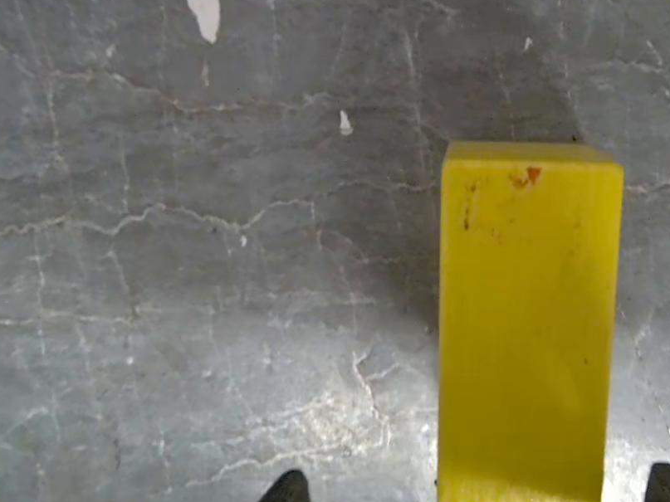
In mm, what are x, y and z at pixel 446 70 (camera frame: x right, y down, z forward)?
(23, -35, 109)

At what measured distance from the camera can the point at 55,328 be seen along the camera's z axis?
0.468 ft

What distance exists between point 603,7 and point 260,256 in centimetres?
8.7

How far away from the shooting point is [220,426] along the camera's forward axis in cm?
14.0

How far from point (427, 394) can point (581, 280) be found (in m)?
0.053

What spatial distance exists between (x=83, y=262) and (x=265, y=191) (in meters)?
0.042

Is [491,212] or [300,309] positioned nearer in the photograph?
[491,212]

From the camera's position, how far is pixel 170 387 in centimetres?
14.0

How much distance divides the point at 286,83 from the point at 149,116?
0.029 metres

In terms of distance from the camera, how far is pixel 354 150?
11.8 cm

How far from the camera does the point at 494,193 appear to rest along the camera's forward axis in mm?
85

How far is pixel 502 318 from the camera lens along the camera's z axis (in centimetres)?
9.0

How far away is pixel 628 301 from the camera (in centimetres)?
11.2

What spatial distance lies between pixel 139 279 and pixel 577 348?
0.307 feet

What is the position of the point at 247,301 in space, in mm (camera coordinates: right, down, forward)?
(-17, 10, 131)

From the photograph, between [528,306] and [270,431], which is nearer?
[528,306]

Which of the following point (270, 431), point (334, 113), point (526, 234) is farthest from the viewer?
point (270, 431)

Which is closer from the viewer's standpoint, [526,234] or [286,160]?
[526,234]

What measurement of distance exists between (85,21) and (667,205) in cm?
12.4

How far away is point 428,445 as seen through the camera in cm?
13.1

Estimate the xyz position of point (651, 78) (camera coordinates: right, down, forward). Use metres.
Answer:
(0.064, -0.033, 0.099)

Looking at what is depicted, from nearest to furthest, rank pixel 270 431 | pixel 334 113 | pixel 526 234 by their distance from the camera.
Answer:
pixel 526 234 → pixel 334 113 → pixel 270 431

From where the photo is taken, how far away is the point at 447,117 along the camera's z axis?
0.111 m
